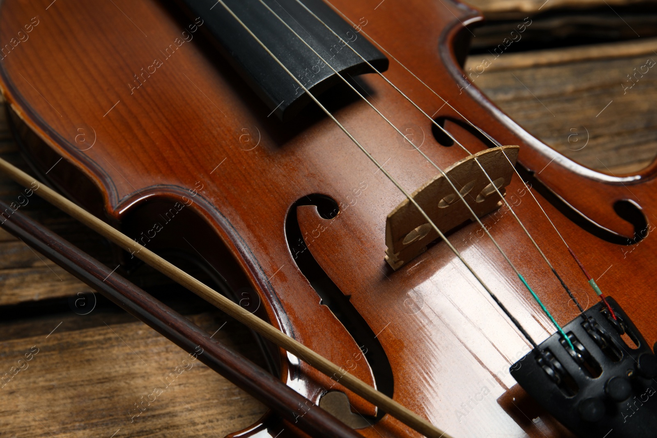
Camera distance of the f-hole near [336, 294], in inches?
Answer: 8 inches
